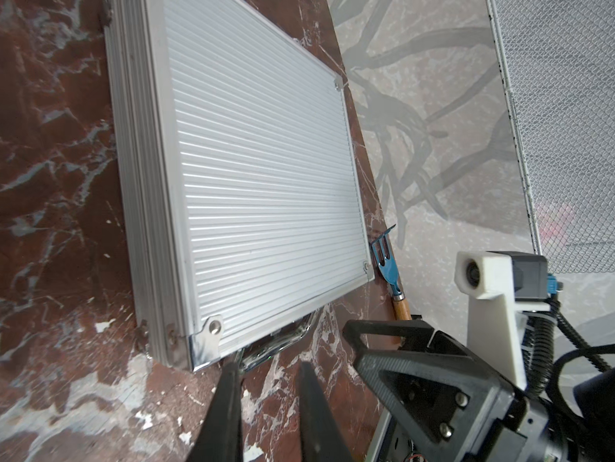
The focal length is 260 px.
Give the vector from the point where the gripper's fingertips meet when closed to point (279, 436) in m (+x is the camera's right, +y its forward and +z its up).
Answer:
(-0.017, 0.128, -0.116)

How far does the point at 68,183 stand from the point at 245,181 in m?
0.096

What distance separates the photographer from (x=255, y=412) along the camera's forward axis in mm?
207

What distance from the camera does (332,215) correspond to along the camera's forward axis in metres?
0.232

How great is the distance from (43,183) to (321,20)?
17.41 inches

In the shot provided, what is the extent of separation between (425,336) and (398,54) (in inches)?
17.47

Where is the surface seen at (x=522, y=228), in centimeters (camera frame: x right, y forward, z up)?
(34.6, 45.4, 0.4)

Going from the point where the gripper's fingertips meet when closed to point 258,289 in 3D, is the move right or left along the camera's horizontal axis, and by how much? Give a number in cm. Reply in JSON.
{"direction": "left", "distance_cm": 2.1}

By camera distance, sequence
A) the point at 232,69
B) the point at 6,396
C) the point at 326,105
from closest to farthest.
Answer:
1. the point at 6,396
2. the point at 232,69
3. the point at 326,105

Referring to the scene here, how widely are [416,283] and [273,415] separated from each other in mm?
434

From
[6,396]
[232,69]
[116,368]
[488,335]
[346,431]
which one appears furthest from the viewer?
[346,431]

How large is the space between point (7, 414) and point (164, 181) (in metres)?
0.117

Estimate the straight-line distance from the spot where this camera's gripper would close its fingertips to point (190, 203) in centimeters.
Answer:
8.5

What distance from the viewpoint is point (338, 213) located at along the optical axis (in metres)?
0.240

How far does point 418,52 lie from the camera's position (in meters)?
0.453

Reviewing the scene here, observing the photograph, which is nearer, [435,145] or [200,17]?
[200,17]

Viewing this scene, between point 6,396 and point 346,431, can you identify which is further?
point 346,431

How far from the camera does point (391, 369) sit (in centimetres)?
17.7

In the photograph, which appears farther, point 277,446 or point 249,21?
point 277,446

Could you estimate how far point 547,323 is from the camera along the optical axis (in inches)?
7.95

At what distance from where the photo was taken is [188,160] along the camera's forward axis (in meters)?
0.125

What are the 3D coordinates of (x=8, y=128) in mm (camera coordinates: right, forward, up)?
(-146, 113, 47)

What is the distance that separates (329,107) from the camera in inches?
9.98

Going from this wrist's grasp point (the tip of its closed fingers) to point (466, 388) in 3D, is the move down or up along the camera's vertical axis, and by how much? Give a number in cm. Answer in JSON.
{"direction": "down", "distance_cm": 3.9}

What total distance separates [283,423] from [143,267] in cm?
18.3

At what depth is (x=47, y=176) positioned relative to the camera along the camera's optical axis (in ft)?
0.403

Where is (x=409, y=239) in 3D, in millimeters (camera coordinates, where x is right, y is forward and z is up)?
(205, 549, -17)
